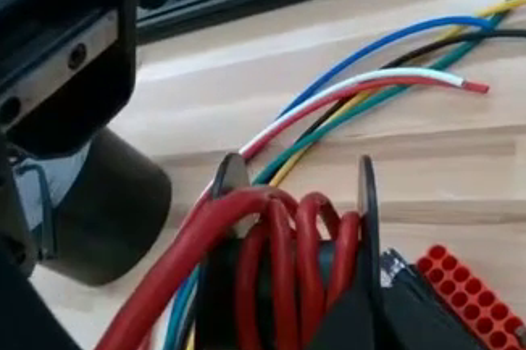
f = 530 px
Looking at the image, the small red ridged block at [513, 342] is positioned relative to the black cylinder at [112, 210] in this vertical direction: down.
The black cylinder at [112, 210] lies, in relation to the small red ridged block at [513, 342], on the left side of it in the image.
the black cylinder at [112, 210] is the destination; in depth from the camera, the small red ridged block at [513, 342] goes farther
